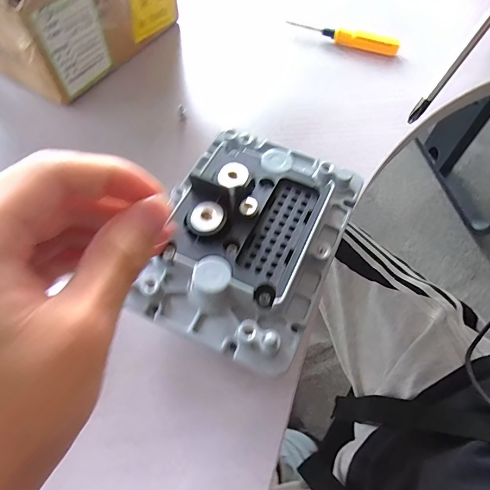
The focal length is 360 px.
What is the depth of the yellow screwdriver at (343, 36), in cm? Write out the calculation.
Opposite edges: (286, 23), (399, 47)
Real span across the view ~ 12.6 cm
Span in the image = sqrt((399 - 286)**2 + (47 - 23)**2) = 116 px
Depth = focal length * real span / span in the image = 360 * 12.6 / 116 = 39.1 cm
